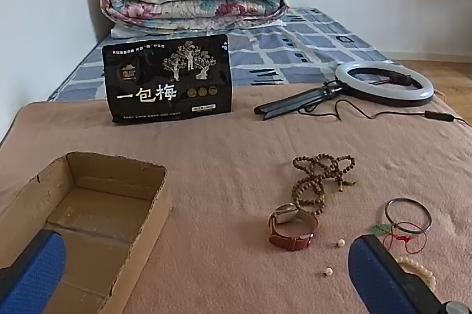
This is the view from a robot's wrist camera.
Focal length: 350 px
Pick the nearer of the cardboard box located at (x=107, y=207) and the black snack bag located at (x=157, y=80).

It's the cardboard box.

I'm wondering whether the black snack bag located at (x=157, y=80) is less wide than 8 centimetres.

no

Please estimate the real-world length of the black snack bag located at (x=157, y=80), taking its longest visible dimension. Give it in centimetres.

Around 23.3 centimetres long.

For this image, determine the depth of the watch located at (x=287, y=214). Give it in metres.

The camera is 0.408 metres from the watch located at (x=287, y=214).

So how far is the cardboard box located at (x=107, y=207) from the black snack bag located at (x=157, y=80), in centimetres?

About 27.3 centimetres apart.

